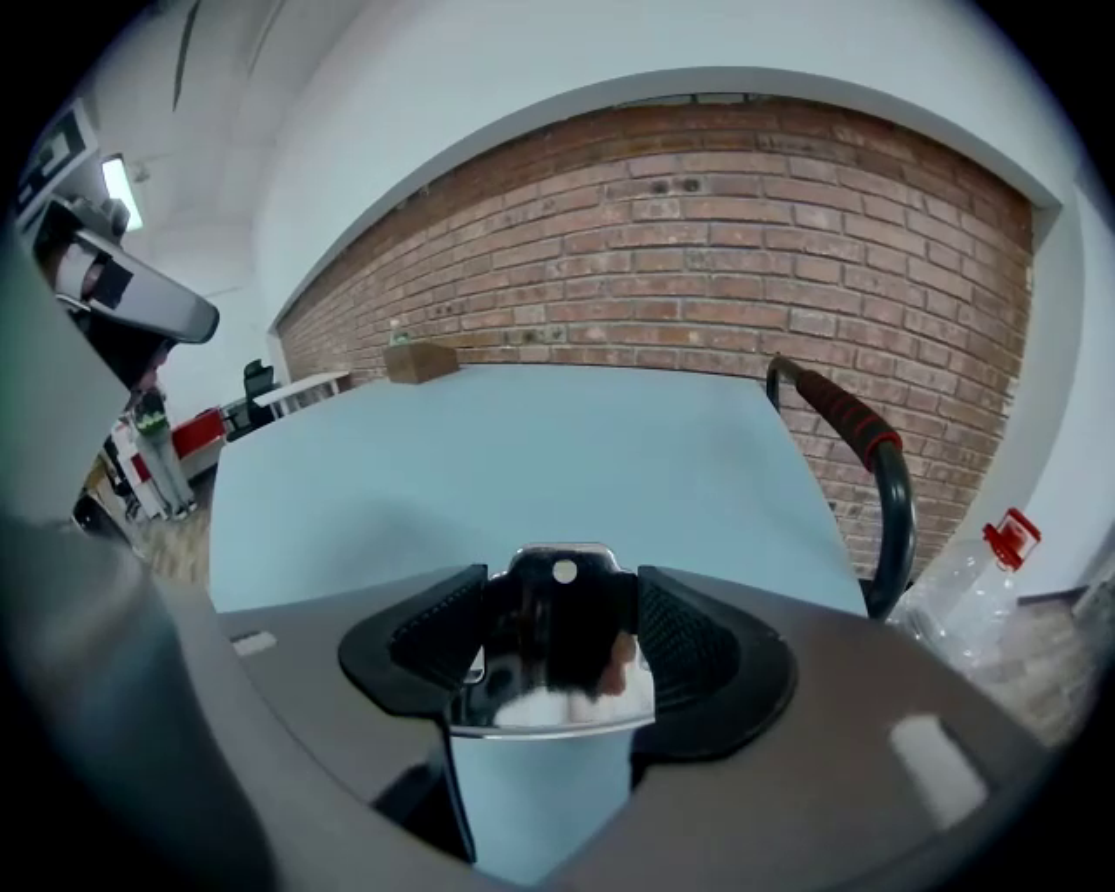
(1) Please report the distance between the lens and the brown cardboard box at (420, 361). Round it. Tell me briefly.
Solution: Approximately 27 inches.
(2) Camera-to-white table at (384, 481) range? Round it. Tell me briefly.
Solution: 10 inches, roughly.
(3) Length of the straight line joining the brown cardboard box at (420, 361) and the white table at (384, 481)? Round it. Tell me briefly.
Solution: Around 21 inches.
